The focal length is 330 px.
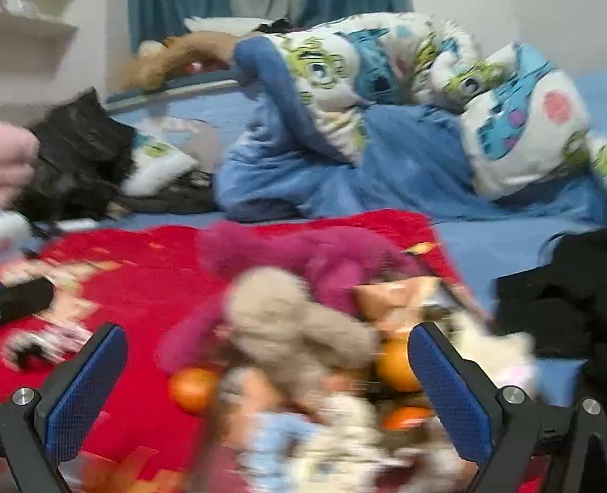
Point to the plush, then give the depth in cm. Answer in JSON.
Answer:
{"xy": [296, 326], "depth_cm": 20.0}

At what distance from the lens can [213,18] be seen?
1529 millimetres

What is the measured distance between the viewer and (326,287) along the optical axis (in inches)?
9.49

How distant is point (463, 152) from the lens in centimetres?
73.7

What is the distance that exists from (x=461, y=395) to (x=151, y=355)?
30.4 centimetres

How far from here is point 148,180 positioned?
1.171 m

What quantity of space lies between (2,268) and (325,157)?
2.790 feet

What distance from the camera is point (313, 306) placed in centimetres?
20.7

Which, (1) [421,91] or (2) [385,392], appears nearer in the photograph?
(2) [385,392]

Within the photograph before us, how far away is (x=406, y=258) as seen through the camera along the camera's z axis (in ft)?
1.174

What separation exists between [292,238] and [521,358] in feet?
0.617

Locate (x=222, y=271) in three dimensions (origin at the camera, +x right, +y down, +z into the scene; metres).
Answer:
(-0.056, 0.017, 0.223)

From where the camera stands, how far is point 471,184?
73.3cm

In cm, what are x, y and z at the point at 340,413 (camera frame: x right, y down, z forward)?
(2.1, 8.7, 15.8)

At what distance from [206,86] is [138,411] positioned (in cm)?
130.4

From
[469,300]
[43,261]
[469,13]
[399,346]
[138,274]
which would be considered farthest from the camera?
[469,13]

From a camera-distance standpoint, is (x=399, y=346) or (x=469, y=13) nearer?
(x=399, y=346)

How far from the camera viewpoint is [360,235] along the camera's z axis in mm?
283
